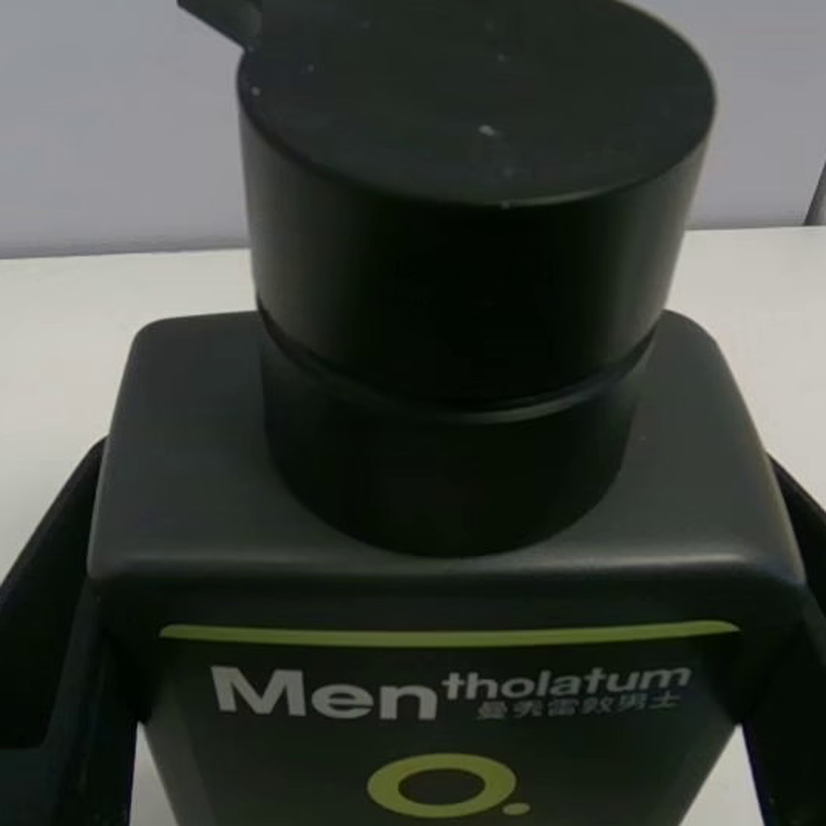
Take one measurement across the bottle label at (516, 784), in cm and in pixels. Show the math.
Physical size ~ 5.3 cm
Opposite edges: (204, 787), (686, 783)
Apparent size = sqrt((686 - 204)**2 + (787 - 783)**2) = 482 px
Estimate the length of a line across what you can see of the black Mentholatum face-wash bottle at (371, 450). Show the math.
Physical size ~ 6.3 cm
Opposite edges: (115, 414), (783, 509)
Apparent size = sqrt((783 - 115)**2 + (509 - 414)**2) = 675 px
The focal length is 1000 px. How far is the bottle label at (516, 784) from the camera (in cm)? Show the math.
Distance = focal length * physical size / apparent size = 1000 * 5.3 / 482 = 11.0 cm
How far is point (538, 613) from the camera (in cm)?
8.6
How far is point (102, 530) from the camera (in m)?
0.089
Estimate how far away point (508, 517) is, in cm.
8.2
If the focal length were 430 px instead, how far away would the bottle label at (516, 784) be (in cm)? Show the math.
Distance = focal length * physical size / apparent size = 430 * 5.3 / 482 = 4.7 cm
